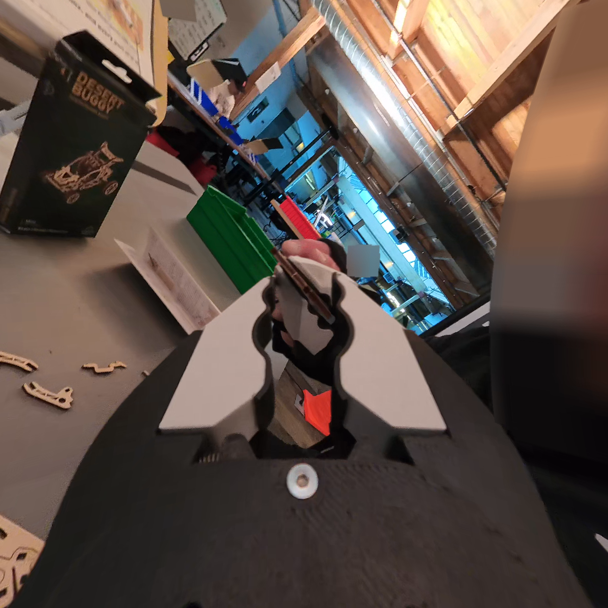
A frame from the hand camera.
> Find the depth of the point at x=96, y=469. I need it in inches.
2.1 inches
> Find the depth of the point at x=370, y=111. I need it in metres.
3.993 metres
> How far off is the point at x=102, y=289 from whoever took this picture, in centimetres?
31.5 centimetres
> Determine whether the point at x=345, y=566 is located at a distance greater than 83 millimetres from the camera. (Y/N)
N
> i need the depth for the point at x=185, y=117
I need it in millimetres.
2255 millimetres
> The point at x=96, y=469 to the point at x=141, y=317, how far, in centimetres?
33.1 centimetres
